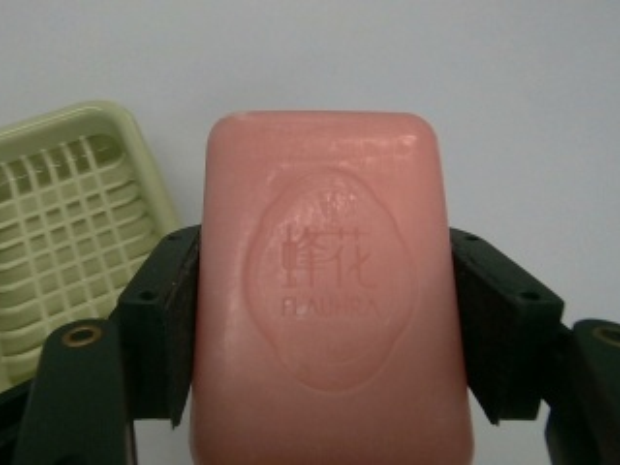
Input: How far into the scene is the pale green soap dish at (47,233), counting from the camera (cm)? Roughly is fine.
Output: 17
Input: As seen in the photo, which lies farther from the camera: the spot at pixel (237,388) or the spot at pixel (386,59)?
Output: spot at pixel (386,59)
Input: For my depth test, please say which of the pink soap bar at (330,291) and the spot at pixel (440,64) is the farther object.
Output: spot at pixel (440,64)
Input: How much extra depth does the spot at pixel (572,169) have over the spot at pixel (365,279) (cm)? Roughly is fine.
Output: 16
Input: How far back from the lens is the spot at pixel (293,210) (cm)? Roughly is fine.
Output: 7
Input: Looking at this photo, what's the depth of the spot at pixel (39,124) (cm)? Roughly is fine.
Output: 17
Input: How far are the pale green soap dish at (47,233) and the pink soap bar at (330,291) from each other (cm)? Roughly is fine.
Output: 15
